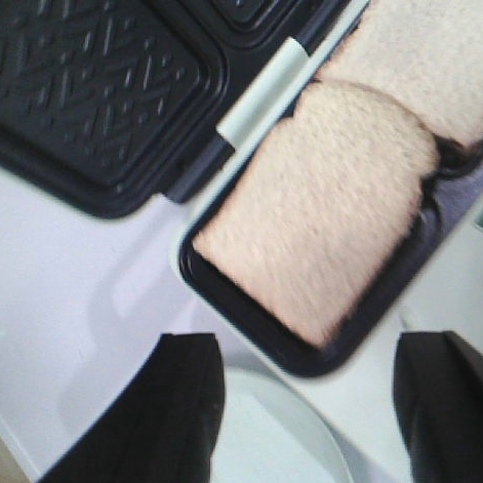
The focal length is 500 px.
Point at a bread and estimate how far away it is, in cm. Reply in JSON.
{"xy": [323, 205], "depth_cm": 23.8}
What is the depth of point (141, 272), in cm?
39.3
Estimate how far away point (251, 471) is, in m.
0.310
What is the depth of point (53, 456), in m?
0.367
